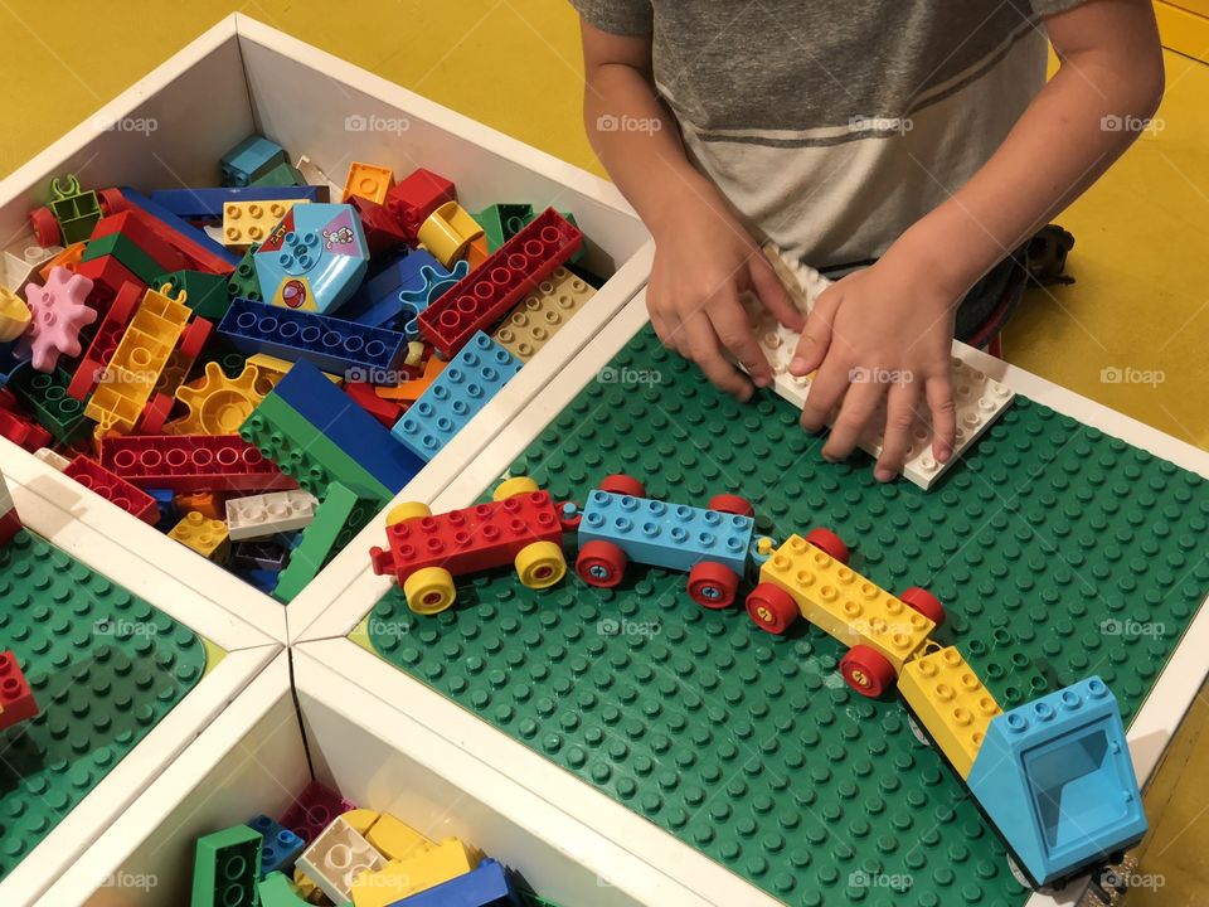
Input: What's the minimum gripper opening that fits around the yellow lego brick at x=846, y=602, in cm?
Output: About 2.8 centimeters.
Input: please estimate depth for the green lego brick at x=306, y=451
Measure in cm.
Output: About 95.5 centimeters.
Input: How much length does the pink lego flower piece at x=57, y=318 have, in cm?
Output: About 5.3 centimeters.
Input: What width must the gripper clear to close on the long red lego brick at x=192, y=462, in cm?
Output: About 2.8 centimeters.
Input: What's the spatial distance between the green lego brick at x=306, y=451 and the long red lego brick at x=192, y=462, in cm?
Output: About 6.8 centimeters.
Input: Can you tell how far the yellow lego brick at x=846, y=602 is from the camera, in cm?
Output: About 84.3 centimeters.
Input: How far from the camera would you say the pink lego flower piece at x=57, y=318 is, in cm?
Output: About 101.0 centimeters.
